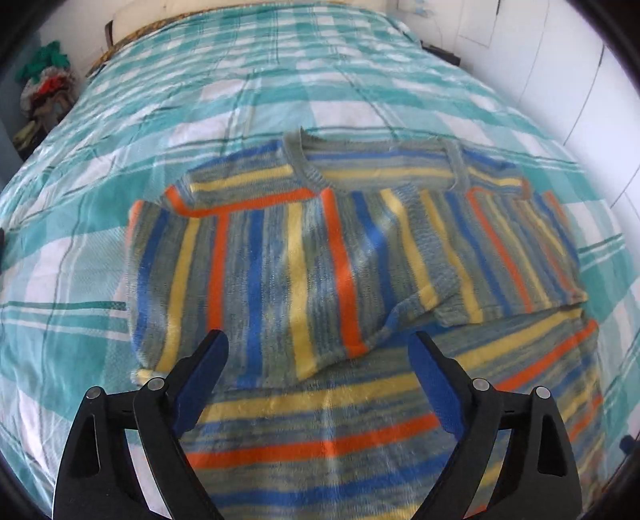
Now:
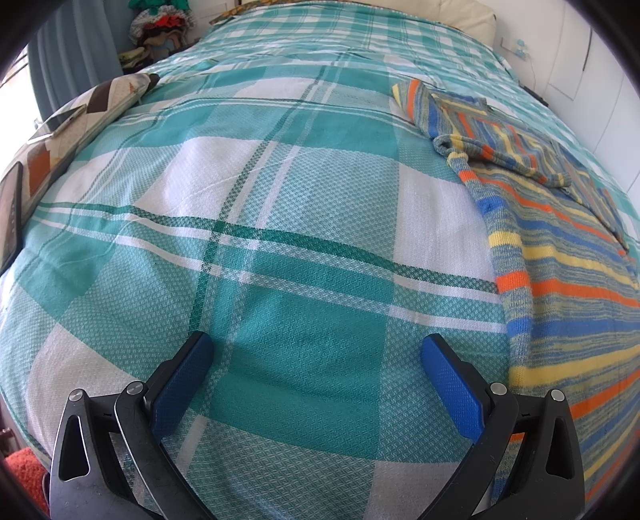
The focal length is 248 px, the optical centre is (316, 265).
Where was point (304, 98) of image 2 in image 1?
[54, 299]
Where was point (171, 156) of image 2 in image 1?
[17, 400]
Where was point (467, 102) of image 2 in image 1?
[258, 156]
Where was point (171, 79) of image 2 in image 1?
[18, 217]
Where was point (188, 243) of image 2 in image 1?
out of view
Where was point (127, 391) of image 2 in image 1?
on the gripper
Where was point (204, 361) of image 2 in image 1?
on the gripper
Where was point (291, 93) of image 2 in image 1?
[50, 285]
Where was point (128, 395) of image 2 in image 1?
on the gripper
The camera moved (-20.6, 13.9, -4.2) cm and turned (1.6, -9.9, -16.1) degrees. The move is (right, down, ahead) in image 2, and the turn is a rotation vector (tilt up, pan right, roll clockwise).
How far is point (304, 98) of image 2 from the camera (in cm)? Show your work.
Same point in image 1: (54, 299)
Lens distortion: too large to triangulate
Estimated depth ~ 20.9 cm
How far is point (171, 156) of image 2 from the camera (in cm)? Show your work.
Same point in image 1: (17, 400)
Lens distortion: too large to triangulate
Estimated depth ~ 15.6 cm
